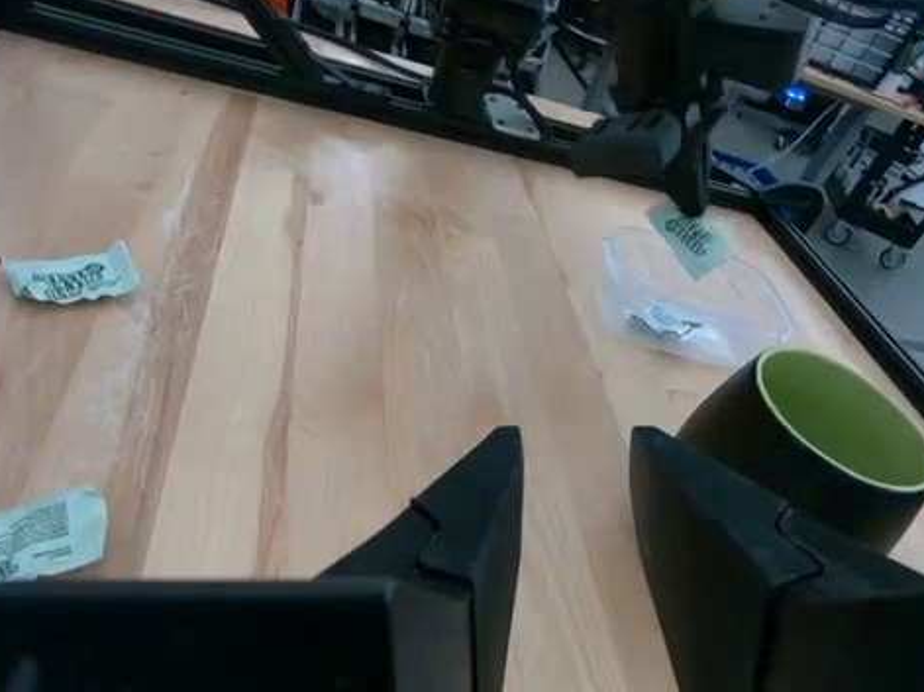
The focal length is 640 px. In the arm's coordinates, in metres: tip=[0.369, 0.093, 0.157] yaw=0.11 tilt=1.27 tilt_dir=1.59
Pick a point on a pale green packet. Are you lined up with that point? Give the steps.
Pale green packet: at (91, 277)
Where the gripper would land if it went straight down: below the picture
Offset right in the picture ≈ -0.185 m
Offset up in the picture ≈ 0.198 m
Picture right, in the arm's axes = (cos(yaw), sin(yaw)) = (cos(0.11), sin(0.11)) = (0.994, 0.110)
Picture up, in the arm's axes = (-sin(yaw), cos(yaw)) = (-0.110, 0.994)
Move = offset right × picture right + offset up × picture up = -0.185 × (0.994, 0.110) + 0.198 × (-0.110, 0.994) = (-0.206, 0.176) m
New position = tip + move = (0.369, 0.093) + (-0.206, 0.176) = (0.163, 0.269) m
Length of the move = √((-0.206)² + 0.176²) = 0.271 m
Lined up (within 0.02 m)? 0.271 ≥ 0.02, so no
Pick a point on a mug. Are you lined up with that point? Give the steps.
Mug: at (828, 424)
Where the gripper would land if it went straight down: below the picture
Offset right in the picture ≈ 0.178 m
Offset up in the picture ≈ 0.141 m
Picture right, in the arm's axes = (cos(yaw), sin(yaw)) = (cos(0.11), sin(0.11)) = (0.994, 0.110)
Picture up, in the arm's axes = (-sin(yaw), cos(yaw)) = (-0.110, 0.994)
Move = offset right × picture right + offset up × picture up = 0.178 × (0.994, 0.110) + 0.141 × (-0.110, 0.994) = (0.161, 0.160) m
New position = tip + move = (0.369, 0.093) + (0.161, 0.160) = (0.530, 0.253) m
Length of the move = √(0.161² + 0.160²) = 0.227 m
Lined up (within 0.02 m)? 0.227 ≥ 0.02, so no
